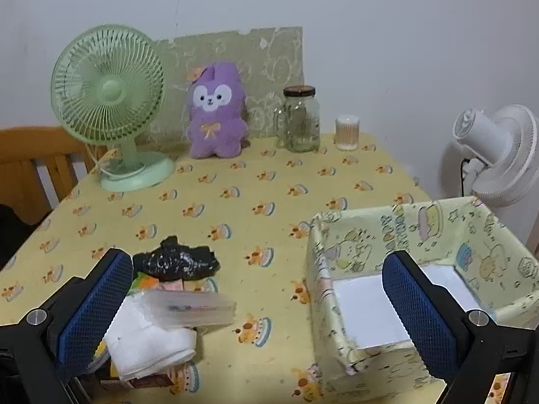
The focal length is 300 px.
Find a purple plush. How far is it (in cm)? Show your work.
Pixel: (216, 96)
Edges: (216, 62), (218, 156)
Span in pixels = sqrt((218 - 216)**2 + (156 - 62)**2) = 94 px
Actual span ~ 22.1 cm
Distance = focal length * actual span / span in pixels = 300 * 22.1 / 94 = 70.5 cm
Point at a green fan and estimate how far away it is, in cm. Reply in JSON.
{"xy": [107, 78], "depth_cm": 43.9}
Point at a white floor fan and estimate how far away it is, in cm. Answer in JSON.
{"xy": [509, 141], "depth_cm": 57.0}
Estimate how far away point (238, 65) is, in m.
0.706
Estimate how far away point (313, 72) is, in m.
0.711
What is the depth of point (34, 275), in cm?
33.7
